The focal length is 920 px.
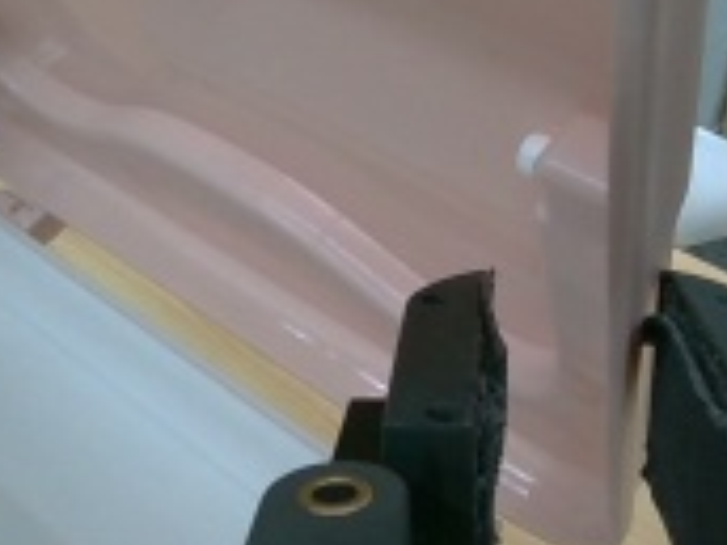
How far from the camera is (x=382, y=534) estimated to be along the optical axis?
0.06m

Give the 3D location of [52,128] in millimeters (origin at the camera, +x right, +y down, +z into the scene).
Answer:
(-80, -38, 255)

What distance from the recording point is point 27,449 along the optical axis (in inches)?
13.47

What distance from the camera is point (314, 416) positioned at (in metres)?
0.36

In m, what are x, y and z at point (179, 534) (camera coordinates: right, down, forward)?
(-0.059, 0.087, 0.312)

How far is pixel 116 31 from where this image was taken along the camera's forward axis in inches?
9.03

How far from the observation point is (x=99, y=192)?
0.26 meters

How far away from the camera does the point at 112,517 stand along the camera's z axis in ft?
1.05

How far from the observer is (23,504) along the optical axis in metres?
0.33

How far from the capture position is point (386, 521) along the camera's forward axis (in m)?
0.07

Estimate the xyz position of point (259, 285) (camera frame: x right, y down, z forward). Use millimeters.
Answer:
(-24, 3, 231)

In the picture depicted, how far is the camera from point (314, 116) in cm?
19.5
